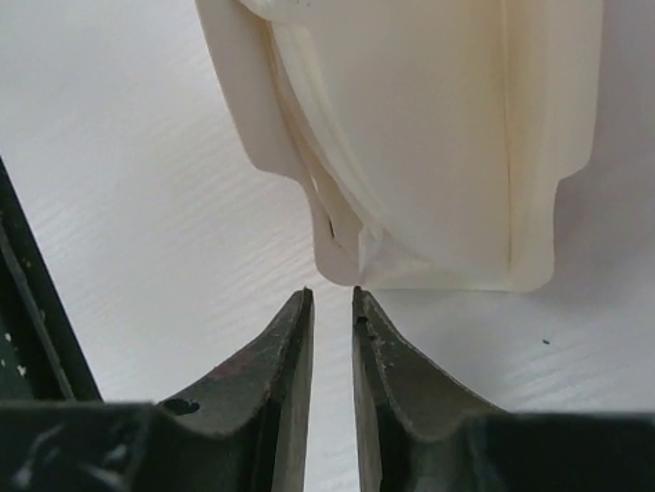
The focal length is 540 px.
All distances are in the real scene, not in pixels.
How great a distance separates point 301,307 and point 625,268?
0.378 feet

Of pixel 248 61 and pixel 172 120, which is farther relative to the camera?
pixel 172 120

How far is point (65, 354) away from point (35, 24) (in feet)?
0.475

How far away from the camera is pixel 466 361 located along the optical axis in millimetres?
190

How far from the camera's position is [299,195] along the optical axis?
20.5 centimetres

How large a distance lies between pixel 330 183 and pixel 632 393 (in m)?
0.125

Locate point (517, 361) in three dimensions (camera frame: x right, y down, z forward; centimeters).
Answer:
(6.6, 4.0, 18.5)

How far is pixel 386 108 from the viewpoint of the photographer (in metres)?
0.126

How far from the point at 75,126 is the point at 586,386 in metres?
0.224

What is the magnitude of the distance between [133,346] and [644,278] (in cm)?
19.5

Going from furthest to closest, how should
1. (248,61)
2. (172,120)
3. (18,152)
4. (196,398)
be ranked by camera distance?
(18,152)
(172,120)
(248,61)
(196,398)

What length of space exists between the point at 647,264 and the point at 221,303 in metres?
0.154

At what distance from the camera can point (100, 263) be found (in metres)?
0.231

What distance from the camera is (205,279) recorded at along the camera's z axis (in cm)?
21.8

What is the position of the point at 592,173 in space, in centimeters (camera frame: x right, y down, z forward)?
(8.9, -2.4, 17.7)

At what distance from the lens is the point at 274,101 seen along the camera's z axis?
0.124 metres

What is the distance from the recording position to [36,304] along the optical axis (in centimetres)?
24.5

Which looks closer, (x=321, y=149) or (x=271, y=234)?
(x=321, y=149)

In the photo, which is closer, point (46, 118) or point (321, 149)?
point (321, 149)

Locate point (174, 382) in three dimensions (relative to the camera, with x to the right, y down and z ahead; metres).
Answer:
(-0.062, 0.055, 0.224)

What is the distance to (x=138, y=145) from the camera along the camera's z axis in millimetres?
223

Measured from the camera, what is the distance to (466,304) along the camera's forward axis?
0.621 feet

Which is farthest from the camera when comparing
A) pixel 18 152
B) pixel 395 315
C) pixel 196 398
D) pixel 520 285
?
pixel 18 152
